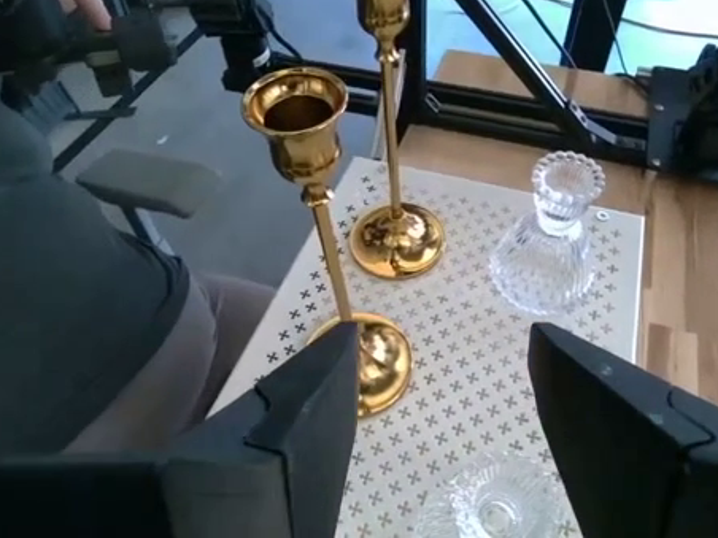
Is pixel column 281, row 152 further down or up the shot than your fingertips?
up
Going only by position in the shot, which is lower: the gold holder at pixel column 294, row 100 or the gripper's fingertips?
the gripper's fingertips
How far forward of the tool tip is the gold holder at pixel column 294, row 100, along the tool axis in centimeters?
7.7
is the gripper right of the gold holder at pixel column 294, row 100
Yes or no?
yes
